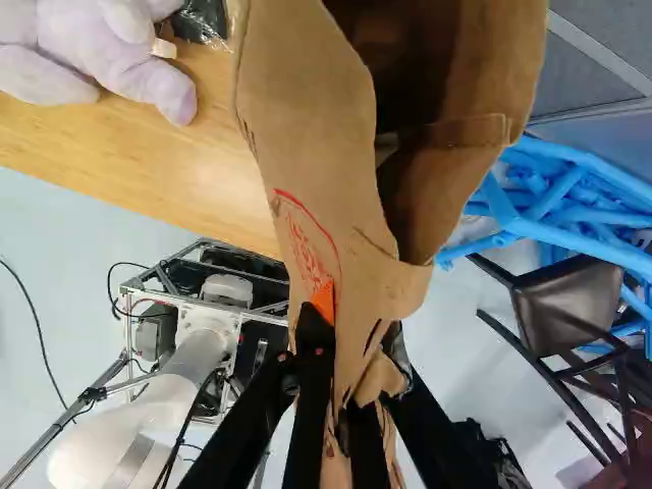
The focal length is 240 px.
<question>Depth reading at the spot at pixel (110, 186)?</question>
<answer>47.5 cm.</answer>
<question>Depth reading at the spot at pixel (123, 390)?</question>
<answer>71.7 cm.</answer>
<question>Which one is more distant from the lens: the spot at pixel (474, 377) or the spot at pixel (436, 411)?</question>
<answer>The spot at pixel (474, 377).</answer>
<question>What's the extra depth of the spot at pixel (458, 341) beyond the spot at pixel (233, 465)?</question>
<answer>146.6 cm.</answer>
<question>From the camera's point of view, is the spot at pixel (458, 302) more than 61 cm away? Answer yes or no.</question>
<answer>Yes.</answer>
